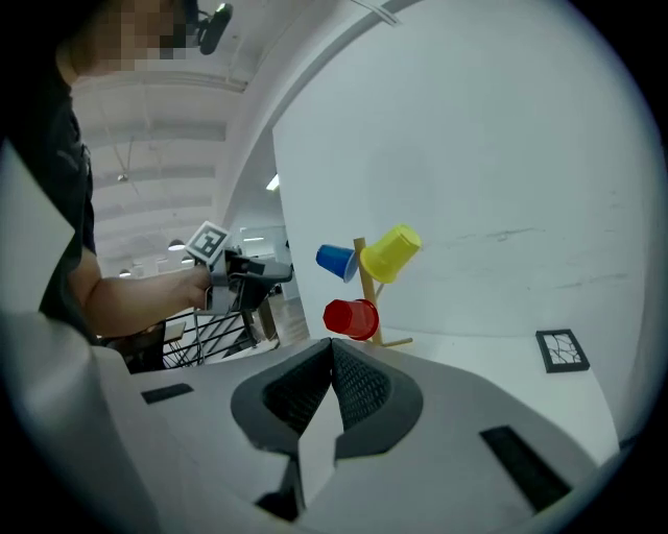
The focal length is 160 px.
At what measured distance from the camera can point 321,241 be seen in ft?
2.506

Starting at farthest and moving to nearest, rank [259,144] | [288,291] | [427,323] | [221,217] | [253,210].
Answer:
[288,291]
[253,210]
[221,217]
[259,144]
[427,323]

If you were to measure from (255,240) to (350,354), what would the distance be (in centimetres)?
484.8

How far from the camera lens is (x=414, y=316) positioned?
19.28 inches

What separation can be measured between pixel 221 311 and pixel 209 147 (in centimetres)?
363.3

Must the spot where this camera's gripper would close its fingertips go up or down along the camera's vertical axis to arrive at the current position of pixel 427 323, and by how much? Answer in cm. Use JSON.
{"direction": "down", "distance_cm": 14.6}

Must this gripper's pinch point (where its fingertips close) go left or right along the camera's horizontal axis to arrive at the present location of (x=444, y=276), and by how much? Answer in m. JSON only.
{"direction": "right", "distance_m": 0.333}

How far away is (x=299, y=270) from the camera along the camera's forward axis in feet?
3.165

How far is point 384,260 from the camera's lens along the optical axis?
0.728ft

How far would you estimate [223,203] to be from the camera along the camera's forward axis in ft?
7.650

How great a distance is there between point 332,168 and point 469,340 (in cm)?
81.3

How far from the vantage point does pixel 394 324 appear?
0.554 meters

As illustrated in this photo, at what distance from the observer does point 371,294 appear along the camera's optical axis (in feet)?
0.928

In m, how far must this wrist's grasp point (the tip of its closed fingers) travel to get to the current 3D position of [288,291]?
4.974

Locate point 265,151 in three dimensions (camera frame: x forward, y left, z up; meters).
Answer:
(1.225, 0.637, 1.054)

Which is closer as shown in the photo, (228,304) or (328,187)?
(228,304)

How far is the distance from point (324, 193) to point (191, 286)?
2.095ft

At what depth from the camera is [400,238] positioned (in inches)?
7.84

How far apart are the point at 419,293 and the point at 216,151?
3912mm

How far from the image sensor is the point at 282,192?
0.962m

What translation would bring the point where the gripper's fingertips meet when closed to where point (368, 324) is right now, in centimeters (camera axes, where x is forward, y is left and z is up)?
(14.0, -6.5, -4.8)

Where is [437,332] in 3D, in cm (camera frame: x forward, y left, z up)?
(43.6, -34.0, -22.3)

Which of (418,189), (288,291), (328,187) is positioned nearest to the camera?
(418,189)

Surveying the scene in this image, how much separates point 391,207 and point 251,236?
4.552 meters

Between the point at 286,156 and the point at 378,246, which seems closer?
the point at 378,246

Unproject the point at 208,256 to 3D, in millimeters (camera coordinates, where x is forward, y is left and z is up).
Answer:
(217, 204, 13)

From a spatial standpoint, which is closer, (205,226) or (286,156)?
(205,226)
